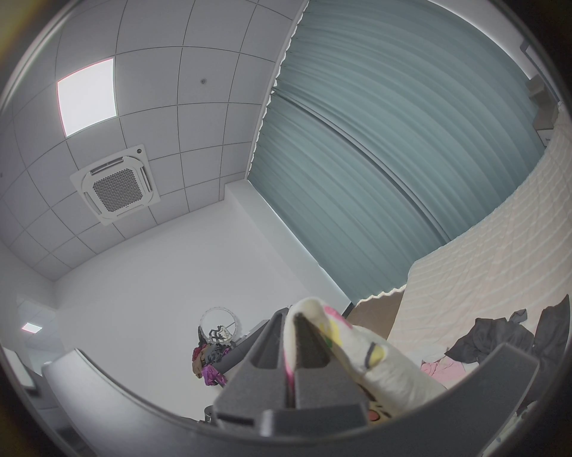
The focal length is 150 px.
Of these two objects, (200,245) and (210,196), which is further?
(210,196)

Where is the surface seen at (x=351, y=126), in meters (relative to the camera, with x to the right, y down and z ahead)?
(0.628, -0.967, 1.231)

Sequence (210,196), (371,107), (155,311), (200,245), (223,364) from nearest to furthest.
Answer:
(371,107) → (223,364) → (155,311) → (200,245) → (210,196)

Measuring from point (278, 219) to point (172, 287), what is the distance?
1905mm

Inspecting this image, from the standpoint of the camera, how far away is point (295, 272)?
7.042 ft

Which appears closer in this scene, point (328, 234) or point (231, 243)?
point (328, 234)

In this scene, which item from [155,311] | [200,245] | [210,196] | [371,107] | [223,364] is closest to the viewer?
[371,107]

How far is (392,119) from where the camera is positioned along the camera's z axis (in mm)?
960

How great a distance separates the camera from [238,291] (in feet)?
6.75

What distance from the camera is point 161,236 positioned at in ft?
6.76

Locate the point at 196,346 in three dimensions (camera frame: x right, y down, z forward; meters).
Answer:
(-1.115, 1.481, 1.470)

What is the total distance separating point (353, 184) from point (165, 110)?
2.09 metres

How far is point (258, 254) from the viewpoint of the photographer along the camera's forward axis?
245.8cm

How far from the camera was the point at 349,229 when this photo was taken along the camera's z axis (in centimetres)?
175.4

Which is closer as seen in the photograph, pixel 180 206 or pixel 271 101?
pixel 271 101

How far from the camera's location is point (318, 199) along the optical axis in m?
1.89

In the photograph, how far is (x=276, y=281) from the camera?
7.566ft

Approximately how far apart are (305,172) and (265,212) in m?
1.00

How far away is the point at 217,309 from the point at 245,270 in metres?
0.69

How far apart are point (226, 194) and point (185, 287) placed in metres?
1.70

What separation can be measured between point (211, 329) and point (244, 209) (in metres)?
1.82

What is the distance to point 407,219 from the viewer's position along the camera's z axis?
1.22 m

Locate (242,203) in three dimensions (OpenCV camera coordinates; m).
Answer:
(-0.707, -0.413, 2.494)
